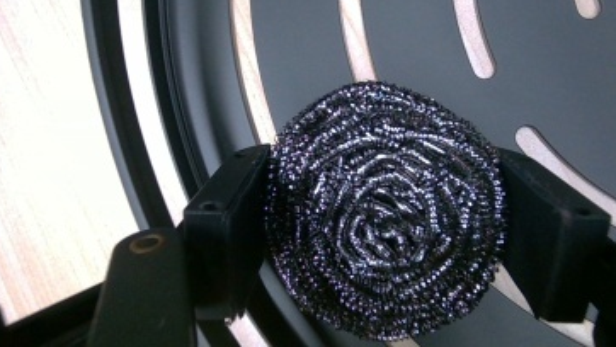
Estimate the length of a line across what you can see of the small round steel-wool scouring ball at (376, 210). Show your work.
Real size ~ 4.6 cm
Endpoints: (266, 210), (504, 210)
Size in the image = 504 - 266 = 238 px
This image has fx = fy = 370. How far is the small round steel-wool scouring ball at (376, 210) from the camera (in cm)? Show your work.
Depth = focal length * real size / size in the image = 370 * 4.6 / 238 = 7.2 cm
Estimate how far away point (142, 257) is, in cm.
6.0
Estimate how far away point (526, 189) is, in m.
0.073
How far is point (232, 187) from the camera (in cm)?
7.3
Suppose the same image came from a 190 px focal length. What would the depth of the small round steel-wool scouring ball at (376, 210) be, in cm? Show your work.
Depth = focal length * real size / size in the image = 190 * 4.6 / 238 = 3.7 cm
